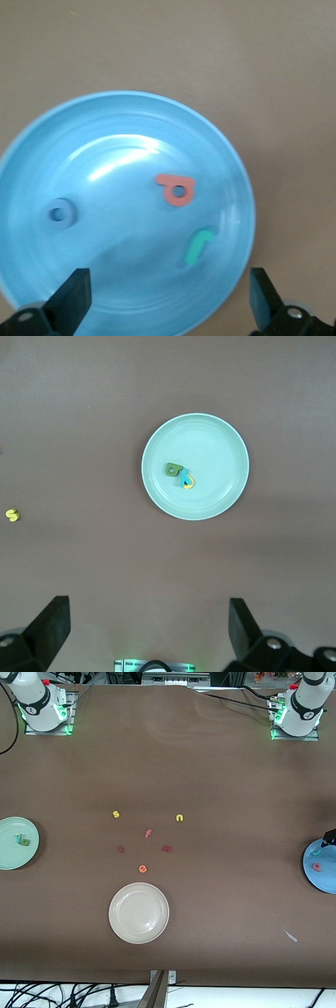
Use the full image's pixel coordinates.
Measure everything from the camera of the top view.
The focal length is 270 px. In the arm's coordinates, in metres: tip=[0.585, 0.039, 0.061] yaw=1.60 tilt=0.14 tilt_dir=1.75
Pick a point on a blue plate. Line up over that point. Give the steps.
Blue plate: at (116, 140)
Spot straight below the gripper: (165, 240)
Offset right in the image ≈ -0.037 m
Offset up in the image ≈ 0.084 m
Image right, in the arm's axes = (cos(yaw), sin(yaw)) = (cos(1.60), sin(1.60)) = (-0.029, 1.000)
Image up, in the arm's axes = (-sin(yaw), cos(yaw)) = (-1.000, -0.029)
Move = offset right · image right + offset up · image up = -0.037 · (-0.029, 1.000) + 0.084 · (-1.000, -0.029) = (-0.083, -0.039) m
New position = tip + move = (0.585, 0.039) + (-0.083, -0.039) = (0.502, 0.000) m
Length of the move = √((-0.083)² + (-0.039)²) = 0.092 m
Lined up before moving (within 0.02 m)? 0.092 ≥ 0.02, so no
